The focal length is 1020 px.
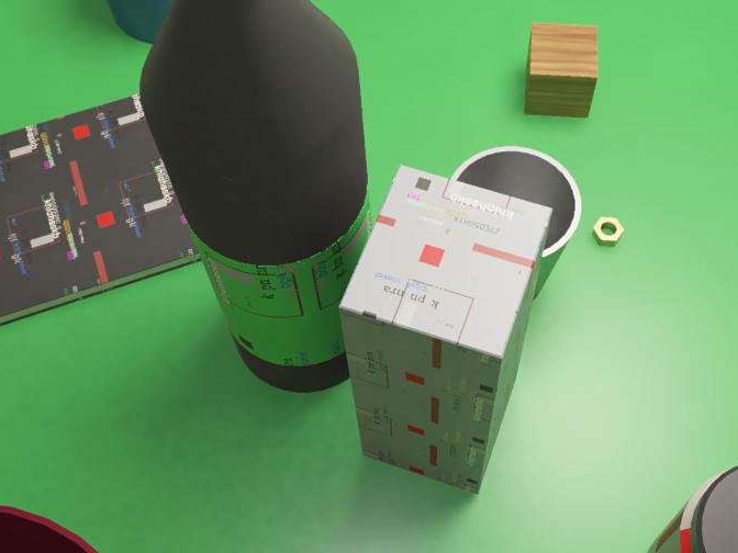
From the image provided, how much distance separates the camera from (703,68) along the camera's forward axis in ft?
2.274

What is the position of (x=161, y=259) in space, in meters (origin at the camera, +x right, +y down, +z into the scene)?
(-0.127, -0.010, 0.629)

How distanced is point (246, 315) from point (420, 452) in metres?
0.116

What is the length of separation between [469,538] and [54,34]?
1.498 feet

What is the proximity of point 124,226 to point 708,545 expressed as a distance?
15.50 inches

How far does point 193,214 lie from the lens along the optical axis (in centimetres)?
44.2

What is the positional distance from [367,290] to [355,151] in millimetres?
61

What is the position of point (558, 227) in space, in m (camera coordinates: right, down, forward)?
(0.109, -0.028, 0.582)

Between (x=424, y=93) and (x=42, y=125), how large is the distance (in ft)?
0.836

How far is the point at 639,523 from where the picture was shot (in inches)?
21.64

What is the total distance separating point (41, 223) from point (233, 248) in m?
0.244

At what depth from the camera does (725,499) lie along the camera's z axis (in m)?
0.436

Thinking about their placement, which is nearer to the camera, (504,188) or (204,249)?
(204,249)

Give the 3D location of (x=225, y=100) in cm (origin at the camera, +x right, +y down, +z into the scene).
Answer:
(-5.2, -6.4, 37.4)

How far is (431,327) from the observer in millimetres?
401

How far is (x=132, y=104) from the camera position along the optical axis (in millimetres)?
686

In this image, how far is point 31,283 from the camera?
0.625 m

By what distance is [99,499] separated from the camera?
571 millimetres

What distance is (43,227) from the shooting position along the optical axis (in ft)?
2.110
